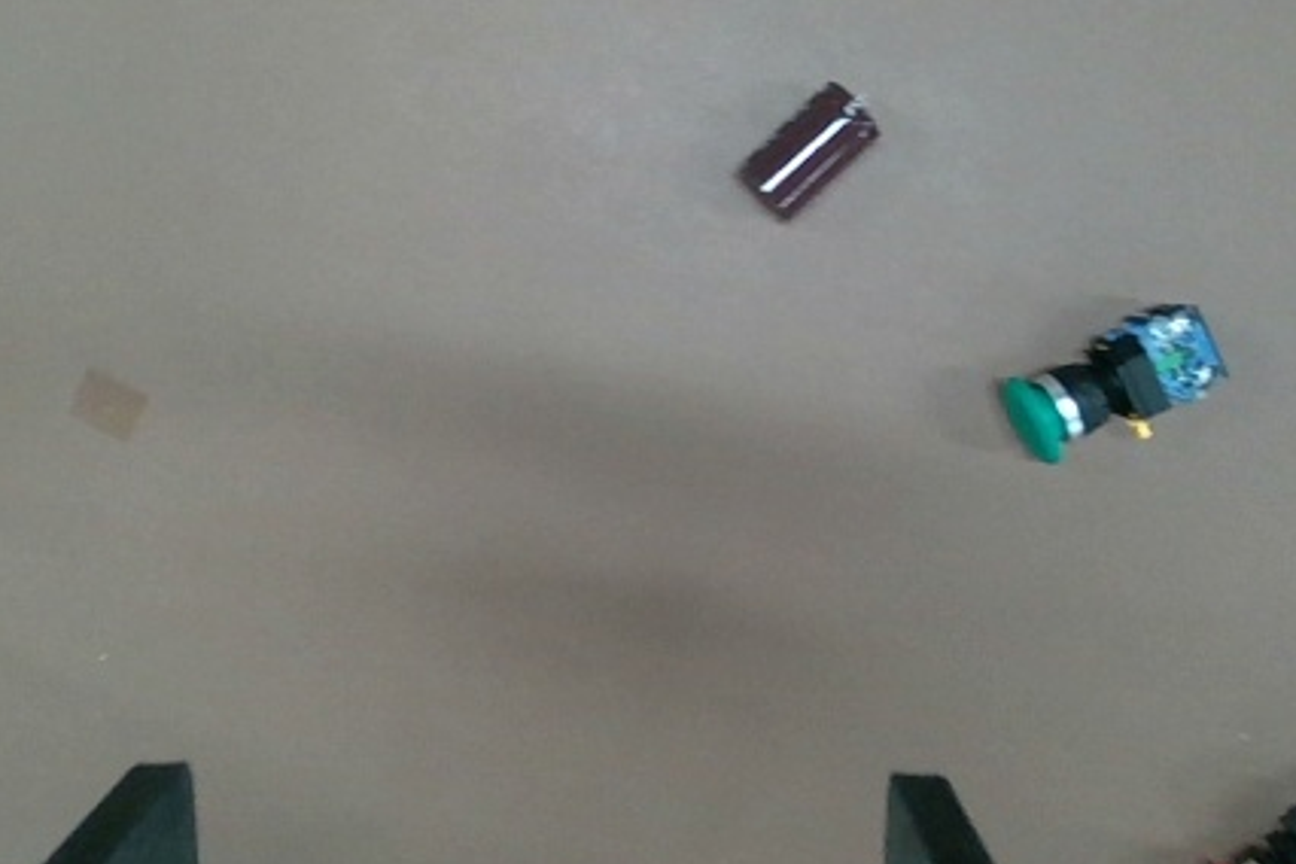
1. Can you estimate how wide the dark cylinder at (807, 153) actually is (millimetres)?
approximately 30 millimetres
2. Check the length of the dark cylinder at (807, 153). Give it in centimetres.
approximately 5.4 centimetres
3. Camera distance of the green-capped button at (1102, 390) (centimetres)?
approximately 46.3 centimetres
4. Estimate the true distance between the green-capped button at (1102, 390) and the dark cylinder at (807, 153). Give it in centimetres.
approximately 14.9 centimetres
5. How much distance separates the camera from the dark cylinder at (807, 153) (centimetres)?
approximately 45.6 centimetres
